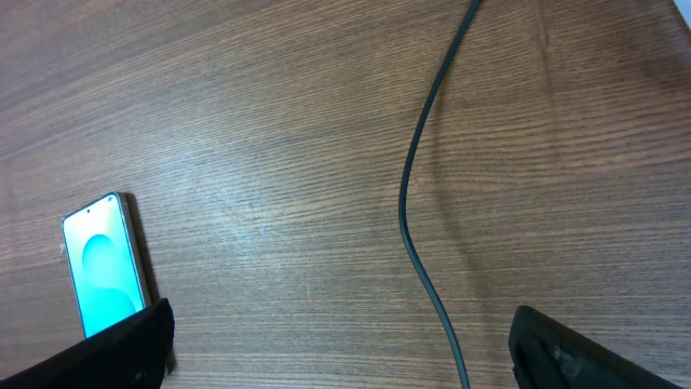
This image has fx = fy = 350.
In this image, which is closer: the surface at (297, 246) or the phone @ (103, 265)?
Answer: the surface at (297, 246)
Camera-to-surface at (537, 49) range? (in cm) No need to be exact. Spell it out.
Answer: nineteen centimetres
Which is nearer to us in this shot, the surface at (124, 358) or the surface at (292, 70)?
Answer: the surface at (124, 358)
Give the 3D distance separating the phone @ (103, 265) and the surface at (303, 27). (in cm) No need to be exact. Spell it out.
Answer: twenty-three centimetres
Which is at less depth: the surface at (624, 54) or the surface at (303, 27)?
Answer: the surface at (624, 54)
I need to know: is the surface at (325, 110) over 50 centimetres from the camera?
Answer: nope
